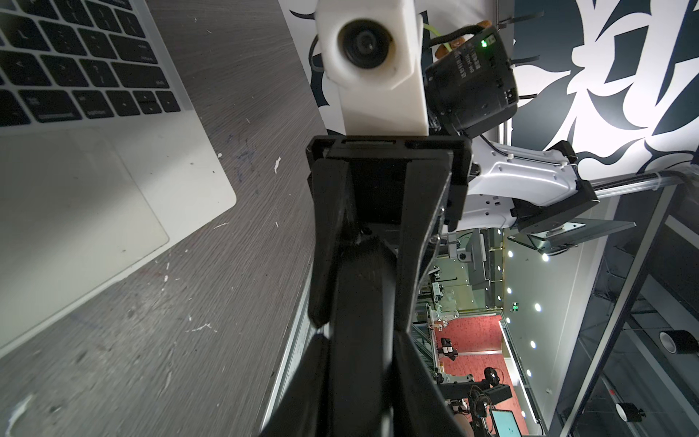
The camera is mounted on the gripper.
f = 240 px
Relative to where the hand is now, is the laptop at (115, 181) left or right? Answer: left
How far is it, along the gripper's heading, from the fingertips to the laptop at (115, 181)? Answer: about 3.8 inches
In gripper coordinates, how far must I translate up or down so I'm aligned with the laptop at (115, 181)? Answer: up: 1.1 inches
